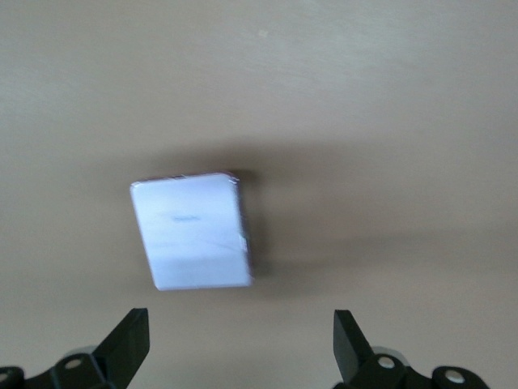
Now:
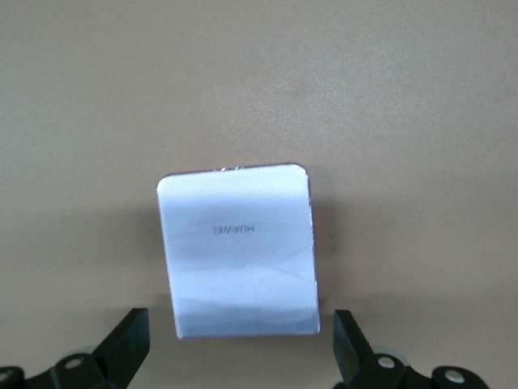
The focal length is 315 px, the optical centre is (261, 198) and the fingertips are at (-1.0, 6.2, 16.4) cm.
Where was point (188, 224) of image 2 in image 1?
[155, 216]
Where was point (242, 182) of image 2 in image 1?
[188, 187]
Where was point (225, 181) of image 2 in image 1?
[176, 187]
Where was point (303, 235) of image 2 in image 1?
[233, 222]
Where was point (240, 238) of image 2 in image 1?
[191, 225]
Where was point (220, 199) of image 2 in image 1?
[174, 199]
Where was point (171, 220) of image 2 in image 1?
[144, 212]
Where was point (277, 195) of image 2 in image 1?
[212, 196]
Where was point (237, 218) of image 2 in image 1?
[187, 211]
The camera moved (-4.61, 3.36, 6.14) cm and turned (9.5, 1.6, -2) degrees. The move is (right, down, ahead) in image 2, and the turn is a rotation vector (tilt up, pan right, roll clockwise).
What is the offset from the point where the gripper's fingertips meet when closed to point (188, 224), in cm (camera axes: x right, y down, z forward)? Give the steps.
In image 1: (155, 216)
Lens distortion: small
Corrected for the turn = (155, 216) rotated by (-9.5, -1.6, 2) degrees = (141, 266)
Parallax in x = 141 - 188 = -47 px
Pixels from centre = 141 - 261 = -120 px
Depth = (focal length × move right - pixels from centre × move ahead) / parallax = (315 × (-4.61) - (-120) × 6.14) / (-47) = (-1452.15 - (-736.8)) / (-47) = -715.35 / (-47) = 15.2 cm
Right of the camera = (x - centre x) × depth / focal length = (188 - 261) × 15.2 / 315 = -3.5 cm
Down from the camera = (y - centre y) × depth / focal length = (224 - 198) × 15.2 / 315 = 1.3 cm
Offset = (right, down, depth) - fingertips = (-3.5, 1.3, 15.2) - (-1.0, 6.2, 16.4) = (-2.5, -4.9, -1.2) cm
Is that point where the fingertips would close? no
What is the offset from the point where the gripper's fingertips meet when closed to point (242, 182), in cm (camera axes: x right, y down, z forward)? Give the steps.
In image 1: (188, 187)
Lens distortion: small
Corrected for the turn = (188, 187) rotated by (-9.5, -1.6, 2) degrees = (178, 237)
Parallax in x = 178 - 242 = -64 px
Pixels from centre = 178 - 261 = -83 px
Depth = (focal length × move right - pixels from centre × move ahead) / parallax = (315 × (-4.61) - (-83) × 6.14) / (-64) = (-1452.15 - (-509.62)) / (-64) = -942.53 / (-64) = 14.7 cm
Right of the camera = (x - centre x) × depth / focal length = (242 - 261) × 14.7 / 315 = -0.9 cm
Down from the camera = (y - centre y) × depth / focal length = (182 - 198) × 14.7 / 315 = -0.7 cm
Offset = (right, down, depth) - fingertips = (-0.9, -0.7, 14.7) - (-1.0, 6.2, 16.4) = (0.1, -6.9, -1.7) cm
Is that point where the fingertips would close? no
